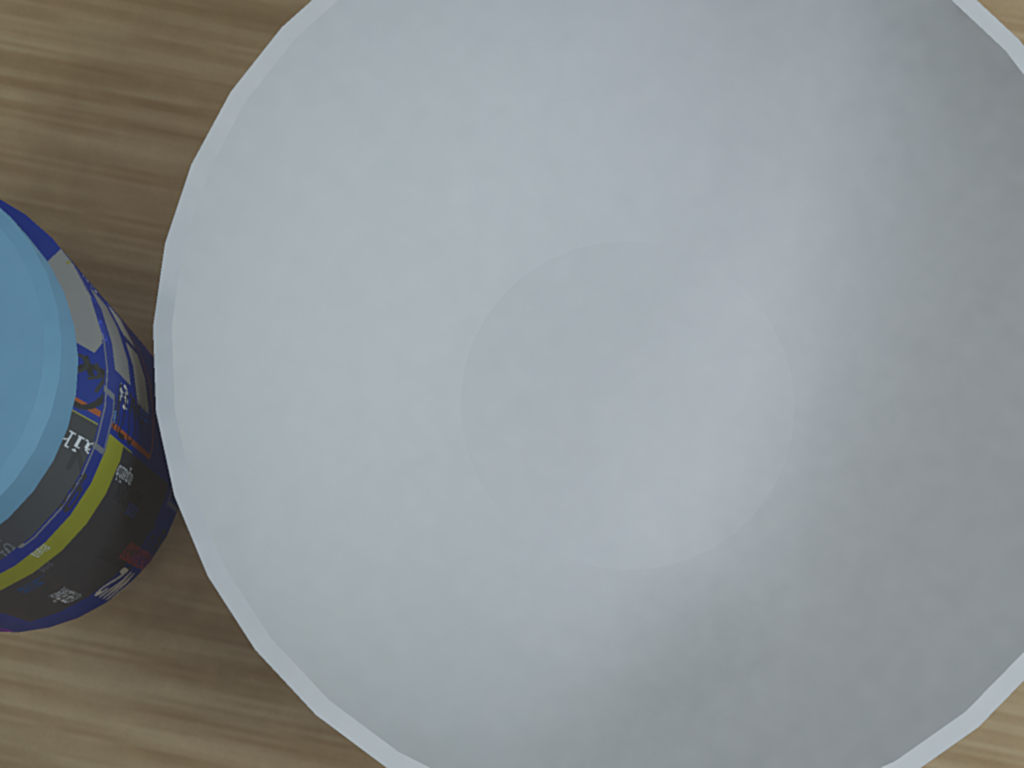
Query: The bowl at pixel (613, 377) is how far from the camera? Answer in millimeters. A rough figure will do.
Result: around 381 mm
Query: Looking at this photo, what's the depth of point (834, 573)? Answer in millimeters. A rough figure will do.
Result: around 366 mm
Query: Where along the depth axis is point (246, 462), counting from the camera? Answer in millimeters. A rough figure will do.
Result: around 343 mm
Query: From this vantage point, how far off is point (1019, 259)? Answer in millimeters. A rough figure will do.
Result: around 350 mm
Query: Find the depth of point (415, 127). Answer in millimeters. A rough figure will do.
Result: around 368 mm
